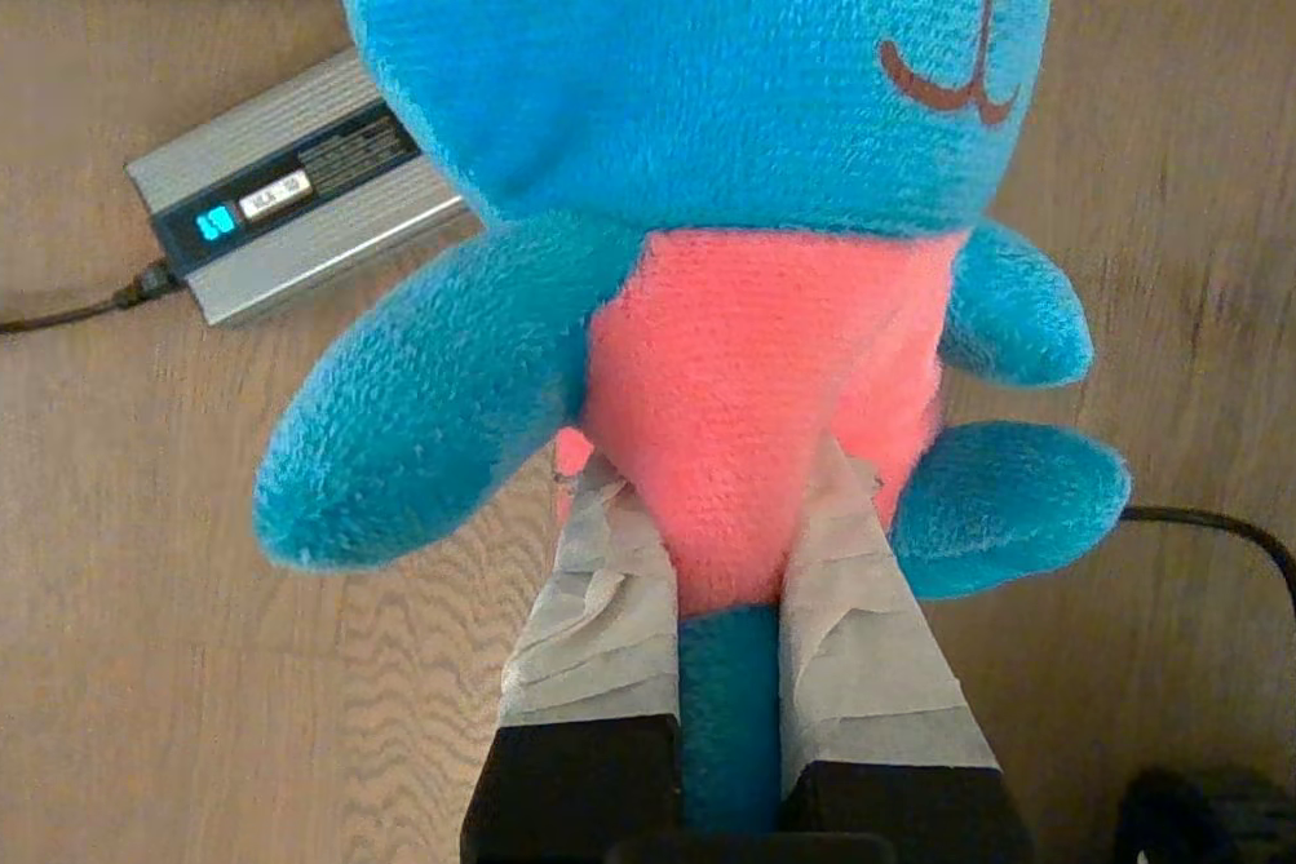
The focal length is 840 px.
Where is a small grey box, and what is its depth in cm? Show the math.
Position in the image: (293, 185)
Edge pixels: (250, 101), (337, 274)
Span in pixels = sqrt((337 - 250)**2 + (274 - 101)**2) = 194 px
Actual span ~ 10.3 cm
Distance = focal length * actual span / span in pixels = 840 * 10.3 / 194 = 44.6 cm
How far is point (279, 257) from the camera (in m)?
0.473
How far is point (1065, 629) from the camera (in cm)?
54.8
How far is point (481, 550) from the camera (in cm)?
54.7
